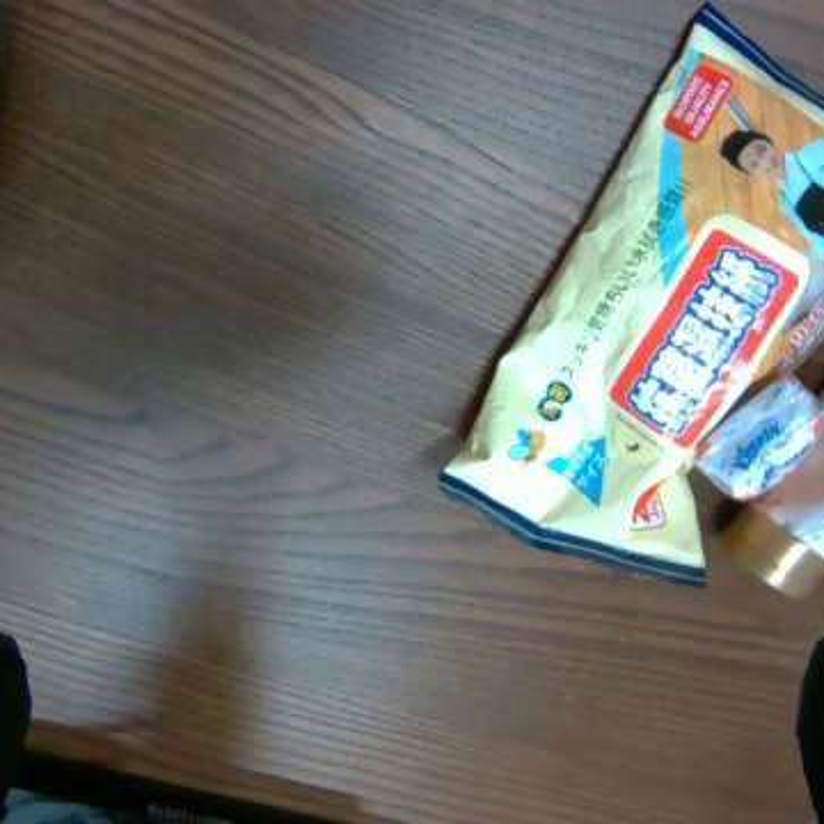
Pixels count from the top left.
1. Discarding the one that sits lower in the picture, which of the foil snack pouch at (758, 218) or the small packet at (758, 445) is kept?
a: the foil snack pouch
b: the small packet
a: the foil snack pouch
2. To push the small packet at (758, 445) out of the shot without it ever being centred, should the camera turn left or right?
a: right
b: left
b: left
